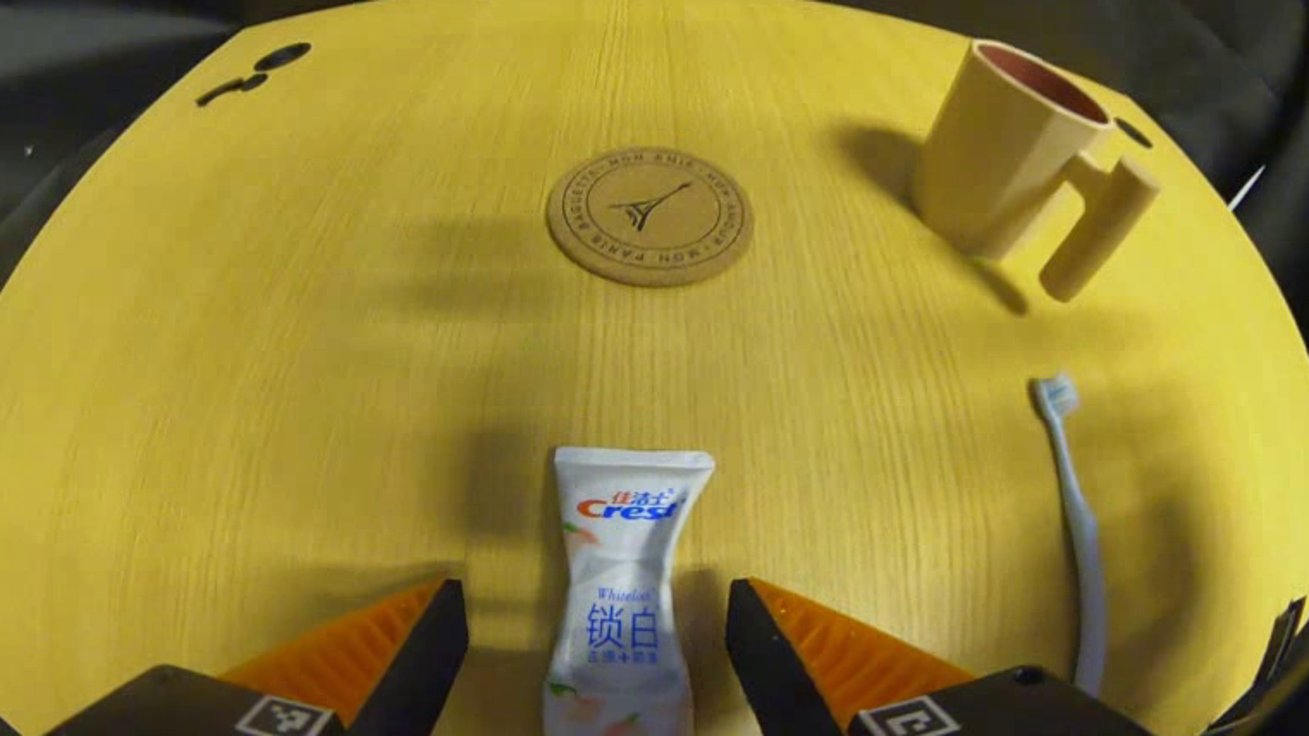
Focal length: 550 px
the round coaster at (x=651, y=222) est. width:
89 mm
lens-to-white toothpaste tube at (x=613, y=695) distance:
118 mm
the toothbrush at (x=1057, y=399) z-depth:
181 mm
